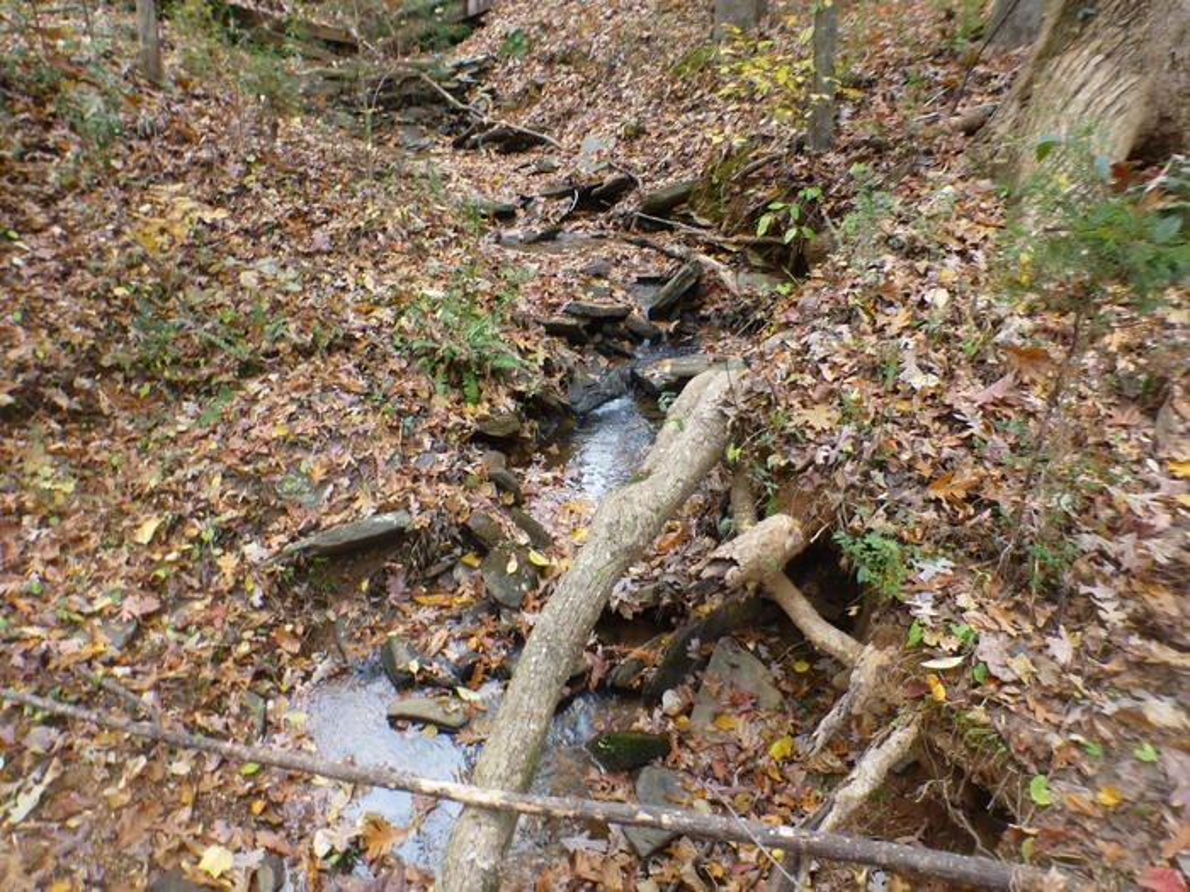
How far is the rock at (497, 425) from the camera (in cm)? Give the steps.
Opposite edges: (473, 426), (522, 426)
Real size ≈ 23.5 cm
Apparent size = 522 - 473 = 49 px
Focal length ≈ 820 px
Depth = focal length * real size / apparent size = 820 * 23.5 / 49 = 393.3 cm
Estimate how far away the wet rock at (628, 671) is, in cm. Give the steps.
Opposite edges: (608, 674), (643, 673)
Real size ≈ 11.6 cm
Apparent size = sqrt((643 - 608)^2 + (674 - 673)^2) = 35 px
Depth = focal length * real size / apparent size = 820 * 11.6 / 35 = 271.8 cm
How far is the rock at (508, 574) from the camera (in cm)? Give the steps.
Opposite edges: (508, 545), (508, 609)
Real size ≈ 21.2 cm
Apparent size = 609 - 545 = 64 px
Depth = focal length * real size / apparent size = 820 * 21.2 / 64 = 271.6 cm
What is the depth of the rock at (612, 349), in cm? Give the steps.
Opposite edges: (595, 345), (633, 353)
Real size ≈ 21.9 cm
Apparent size = sqrt((633 - 595)^2 + (353 - 345)^2) = 39 px
Depth = focal length * real size / apparent size = 820 * 21.9 / 39 = 460.5 cm
